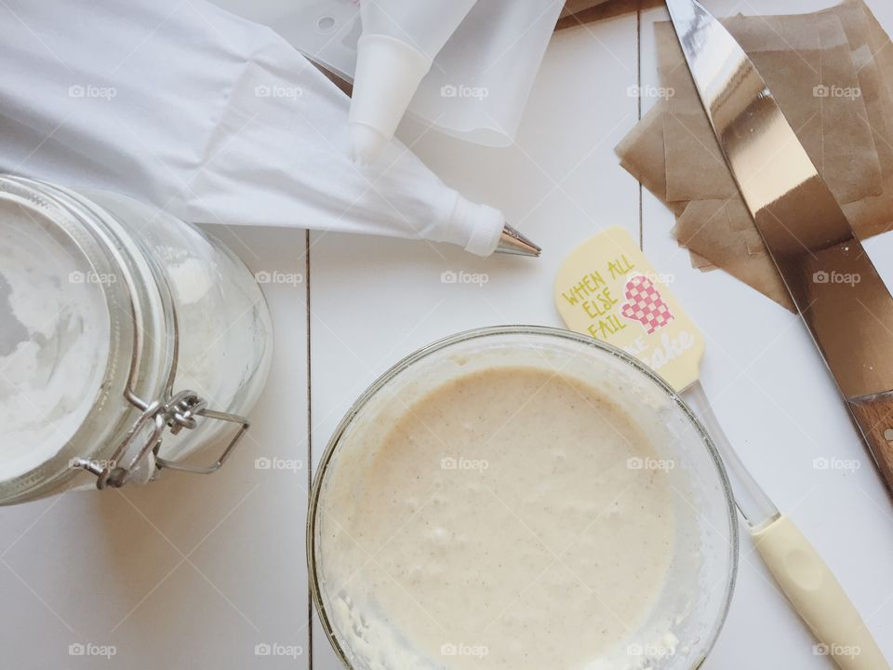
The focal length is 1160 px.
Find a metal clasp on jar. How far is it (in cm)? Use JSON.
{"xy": [158, 422], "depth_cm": 42.2}
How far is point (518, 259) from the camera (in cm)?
53.0
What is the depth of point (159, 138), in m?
0.50
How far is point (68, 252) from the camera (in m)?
0.42
